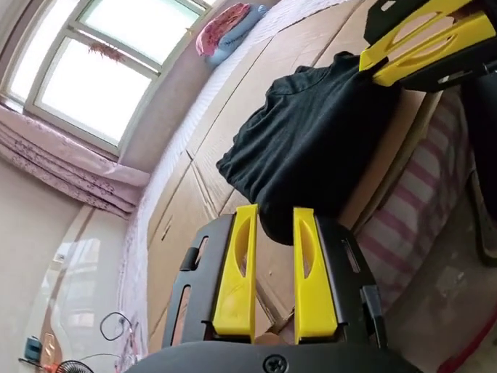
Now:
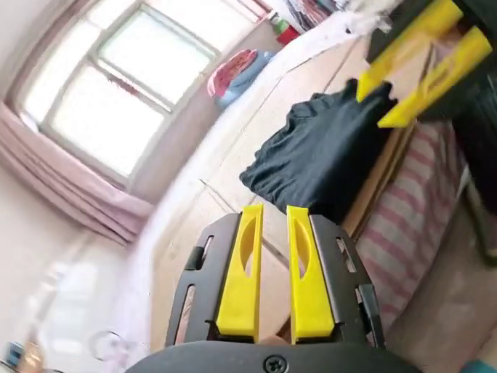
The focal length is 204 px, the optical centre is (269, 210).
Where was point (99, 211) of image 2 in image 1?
[95, 185]
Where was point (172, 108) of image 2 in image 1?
[159, 69]
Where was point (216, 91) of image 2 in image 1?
[205, 49]
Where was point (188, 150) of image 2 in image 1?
[180, 114]
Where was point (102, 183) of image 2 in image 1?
[94, 157]
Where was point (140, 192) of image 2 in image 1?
[133, 161]
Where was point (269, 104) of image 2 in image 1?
[254, 66]
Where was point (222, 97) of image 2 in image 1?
[212, 56]
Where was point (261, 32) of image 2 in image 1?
out of view
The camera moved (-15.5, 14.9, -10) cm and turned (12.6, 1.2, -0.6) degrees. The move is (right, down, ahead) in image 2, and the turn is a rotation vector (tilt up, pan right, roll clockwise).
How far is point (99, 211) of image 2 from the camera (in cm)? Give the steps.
In image 1: (95, 185)
Lens distortion: too large to triangulate
Depth by eye: about 323.4 cm
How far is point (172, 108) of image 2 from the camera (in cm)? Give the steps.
In image 1: (159, 69)
Lens distortion: too large to triangulate
Depth by eye: about 427.4 cm
